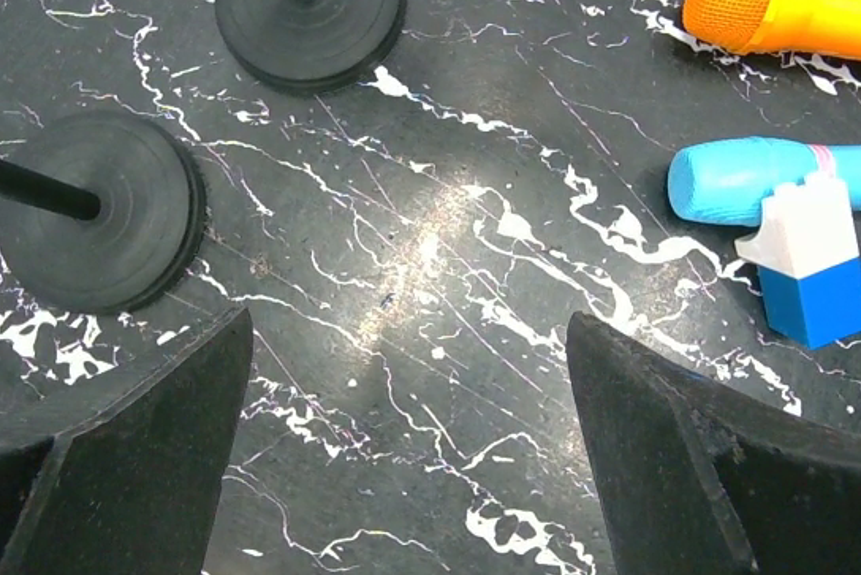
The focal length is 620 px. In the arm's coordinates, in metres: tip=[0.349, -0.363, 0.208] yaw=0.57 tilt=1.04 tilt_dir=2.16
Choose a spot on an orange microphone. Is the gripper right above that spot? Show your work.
Orange microphone: pixel (763, 3)
Going straight down, the gripper lands at: (421, 342)
Offset right in the image ≈ 0.171 m
Offset up in the image ≈ 0.165 m
Image right, in the arm's axes = (cos(yaw), sin(yaw)) = (cos(0.57), sin(0.57)) = (0.842, 0.540)
Image up, in the arm's axes = (-sin(yaw), cos(yaw)) = (-0.540, 0.842)
Move = offset right × image right + offset up × image up = 0.171 × (0.842, 0.540) + 0.165 × (-0.540, 0.842) = (0.055, 0.231) m
New position = tip + move = (0.349, -0.363) + (0.055, 0.231) = (0.404, -0.132) m
Length of the move = √(0.055² + 0.231²) = 0.237 m
Lined up (within 0.02 m)? 0.237 ≥ 0.02, so no
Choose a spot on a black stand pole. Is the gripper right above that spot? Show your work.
Black stand pole: pixel (309, 3)
Going straight down, the gripper lands at: (421, 342)
Offset right in the image ≈ -0.062 m
Offset up in the image ≈ 0.185 m
Image right, in the arm's axes = (cos(yaw), sin(yaw)) = (cos(0.57), sin(0.57)) = (0.842, 0.540)
Image up, in the arm's axes = (-sin(yaw), cos(yaw)) = (-0.540, 0.842)
Move = offset right × image right + offset up × image up = -0.062 × (0.842, 0.540) + 0.185 × (-0.540, 0.842) = (-0.152, 0.122) m
New position = tip + move = (0.349, -0.363) + (-0.152, 0.122) = (0.197, -0.241) m
Length of the move = √((-0.152)² + 0.122²) = 0.195 m
Lined up (within 0.02 m)? 0.195 ≥ 0.02, so no
